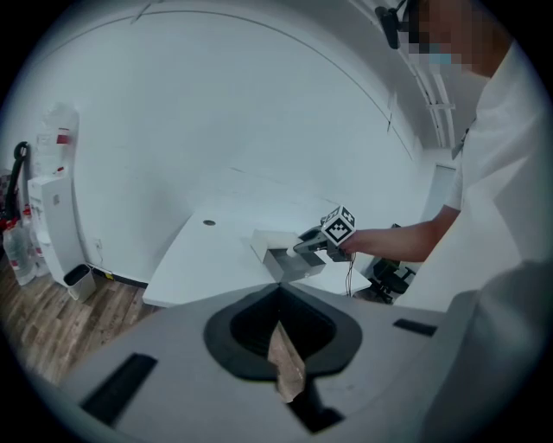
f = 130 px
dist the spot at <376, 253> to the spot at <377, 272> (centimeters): 176
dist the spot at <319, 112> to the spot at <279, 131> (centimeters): 34
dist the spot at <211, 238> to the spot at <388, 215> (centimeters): 197
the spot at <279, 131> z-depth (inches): 27
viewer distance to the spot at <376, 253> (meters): 0.31
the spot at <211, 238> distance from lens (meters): 0.52
